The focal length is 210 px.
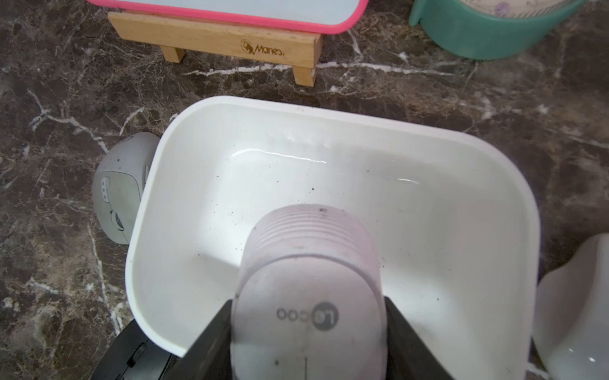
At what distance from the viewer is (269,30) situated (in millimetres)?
168

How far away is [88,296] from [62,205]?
0.10m

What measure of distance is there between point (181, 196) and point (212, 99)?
0.264 feet

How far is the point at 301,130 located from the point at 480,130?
0.16 m

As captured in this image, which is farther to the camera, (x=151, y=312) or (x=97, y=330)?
(x=97, y=330)

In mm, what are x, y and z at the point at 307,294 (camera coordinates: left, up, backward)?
(-2, -32, -69)

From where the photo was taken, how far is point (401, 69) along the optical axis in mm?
207

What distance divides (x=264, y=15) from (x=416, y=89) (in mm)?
148

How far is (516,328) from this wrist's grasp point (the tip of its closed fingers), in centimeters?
11.6

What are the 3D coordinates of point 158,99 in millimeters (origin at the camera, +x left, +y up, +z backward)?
(166, 99, -246)

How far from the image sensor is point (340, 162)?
200 mm

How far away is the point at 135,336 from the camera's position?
0.19 metres

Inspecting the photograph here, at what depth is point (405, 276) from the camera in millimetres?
181

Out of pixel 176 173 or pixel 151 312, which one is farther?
pixel 176 173

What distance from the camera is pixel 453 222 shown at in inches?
7.09

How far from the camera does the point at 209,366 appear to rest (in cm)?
6.6

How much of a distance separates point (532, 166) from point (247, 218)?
252 mm

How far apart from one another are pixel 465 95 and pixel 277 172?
18.6 centimetres

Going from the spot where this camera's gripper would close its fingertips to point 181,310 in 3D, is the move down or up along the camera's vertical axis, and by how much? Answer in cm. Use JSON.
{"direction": "down", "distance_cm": 3.5}

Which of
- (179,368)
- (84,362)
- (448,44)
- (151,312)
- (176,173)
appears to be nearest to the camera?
(179,368)

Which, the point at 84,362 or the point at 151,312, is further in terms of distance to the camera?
the point at 84,362

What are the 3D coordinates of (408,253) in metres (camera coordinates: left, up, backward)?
(-0.091, -0.050, -0.183)

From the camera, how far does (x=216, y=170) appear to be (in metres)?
0.21

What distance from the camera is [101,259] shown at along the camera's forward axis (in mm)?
231

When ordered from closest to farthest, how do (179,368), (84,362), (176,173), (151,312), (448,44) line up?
(179,368)
(151,312)
(176,173)
(448,44)
(84,362)

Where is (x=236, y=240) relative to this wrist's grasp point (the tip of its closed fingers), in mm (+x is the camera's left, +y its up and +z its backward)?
(64, 5, -111)

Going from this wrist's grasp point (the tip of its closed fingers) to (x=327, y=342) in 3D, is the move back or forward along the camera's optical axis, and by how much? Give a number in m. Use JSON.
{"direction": "back", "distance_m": 0.027}
